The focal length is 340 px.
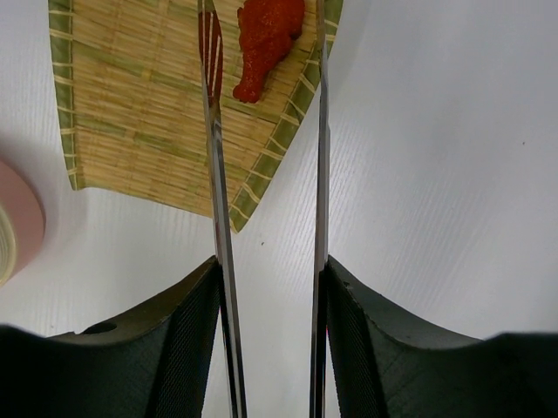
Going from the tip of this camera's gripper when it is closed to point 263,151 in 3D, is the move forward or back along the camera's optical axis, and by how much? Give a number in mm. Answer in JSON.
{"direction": "forward", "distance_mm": 89}

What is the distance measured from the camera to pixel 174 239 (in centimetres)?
28.9

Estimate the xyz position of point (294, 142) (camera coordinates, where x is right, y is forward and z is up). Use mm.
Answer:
(12, 264, 54)

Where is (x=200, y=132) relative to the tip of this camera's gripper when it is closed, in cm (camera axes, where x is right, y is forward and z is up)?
(-5.2, 9.6, 7.7)

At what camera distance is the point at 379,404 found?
2.66 inches

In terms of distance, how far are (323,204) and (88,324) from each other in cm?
24.5

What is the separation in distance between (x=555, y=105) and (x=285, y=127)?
21.1 centimetres

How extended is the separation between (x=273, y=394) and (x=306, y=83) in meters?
0.306

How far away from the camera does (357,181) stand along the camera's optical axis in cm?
27.6

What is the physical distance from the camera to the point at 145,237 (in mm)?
288

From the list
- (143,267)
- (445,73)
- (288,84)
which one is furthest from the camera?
(143,267)

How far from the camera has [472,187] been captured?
0.917ft

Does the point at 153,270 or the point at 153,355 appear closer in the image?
the point at 153,355

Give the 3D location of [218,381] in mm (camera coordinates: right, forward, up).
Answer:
(-62, 345, -173)

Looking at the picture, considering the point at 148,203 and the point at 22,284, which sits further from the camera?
the point at 22,284

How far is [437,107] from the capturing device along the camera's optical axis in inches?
10.11

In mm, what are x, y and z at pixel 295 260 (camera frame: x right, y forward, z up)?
(14, 299, -43)

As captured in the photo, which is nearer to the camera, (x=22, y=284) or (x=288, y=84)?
(x=288, y=84)

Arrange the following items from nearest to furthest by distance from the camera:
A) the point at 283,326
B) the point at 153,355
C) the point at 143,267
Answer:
the point at 153,355 → the point at 143,267 → the point at 283,326

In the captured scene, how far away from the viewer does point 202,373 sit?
101 mm

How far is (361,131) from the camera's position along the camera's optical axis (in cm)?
26.2

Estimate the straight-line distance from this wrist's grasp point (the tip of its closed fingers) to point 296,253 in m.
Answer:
0.150

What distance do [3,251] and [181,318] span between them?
0.745 feet

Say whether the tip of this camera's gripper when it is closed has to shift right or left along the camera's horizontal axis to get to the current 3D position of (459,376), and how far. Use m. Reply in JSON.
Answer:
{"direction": "right", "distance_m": 0.026}

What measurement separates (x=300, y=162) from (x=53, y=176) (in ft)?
0.642

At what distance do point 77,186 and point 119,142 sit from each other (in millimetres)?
44

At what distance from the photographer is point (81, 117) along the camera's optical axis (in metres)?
0.226
